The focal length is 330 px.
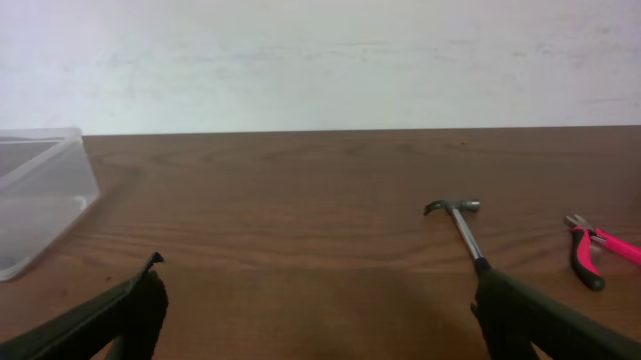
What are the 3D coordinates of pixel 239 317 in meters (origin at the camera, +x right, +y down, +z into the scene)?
(-0.067, 0.121, 0.281)

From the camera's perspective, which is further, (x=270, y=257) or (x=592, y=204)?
(x=592, y=204)

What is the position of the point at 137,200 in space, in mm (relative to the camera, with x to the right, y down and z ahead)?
(-247, 30, 444)

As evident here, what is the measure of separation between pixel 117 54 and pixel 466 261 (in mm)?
625

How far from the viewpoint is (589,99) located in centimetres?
54.7

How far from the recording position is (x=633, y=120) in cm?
56.1

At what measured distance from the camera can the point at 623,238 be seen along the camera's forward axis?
0.34 meters

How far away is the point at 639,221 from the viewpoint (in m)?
0.36

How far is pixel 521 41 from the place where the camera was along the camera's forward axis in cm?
50.6

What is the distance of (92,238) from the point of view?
14.98 inches

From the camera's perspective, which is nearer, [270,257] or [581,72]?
[270,257]

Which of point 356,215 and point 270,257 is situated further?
point 356,215

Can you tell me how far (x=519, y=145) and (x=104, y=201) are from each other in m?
0.64

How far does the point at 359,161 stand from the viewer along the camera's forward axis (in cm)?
50.8

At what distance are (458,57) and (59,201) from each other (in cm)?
59.8

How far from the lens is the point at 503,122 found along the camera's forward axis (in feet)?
1.90

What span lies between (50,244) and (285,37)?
430 mm

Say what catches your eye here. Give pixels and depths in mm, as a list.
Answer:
- hammer [466,235]: 347 mm
